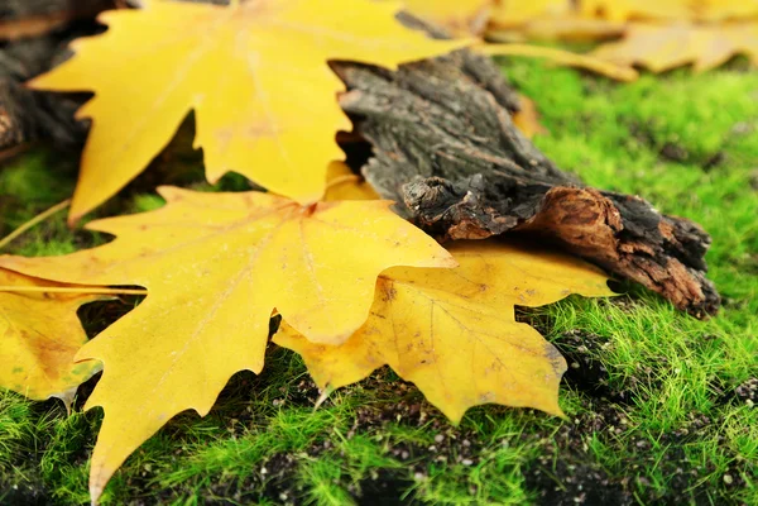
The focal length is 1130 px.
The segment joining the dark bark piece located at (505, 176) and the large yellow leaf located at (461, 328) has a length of 8 cm.
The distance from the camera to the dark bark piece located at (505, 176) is 44 cm.
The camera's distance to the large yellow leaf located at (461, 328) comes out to 39 cm.
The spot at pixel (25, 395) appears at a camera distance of 40 cm.
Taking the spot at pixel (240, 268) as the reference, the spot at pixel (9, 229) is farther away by 10 cm.
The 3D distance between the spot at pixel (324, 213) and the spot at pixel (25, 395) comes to 13 cm.
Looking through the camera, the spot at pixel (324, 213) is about 43 cm away.
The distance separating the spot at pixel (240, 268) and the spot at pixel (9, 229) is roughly 15 cm.
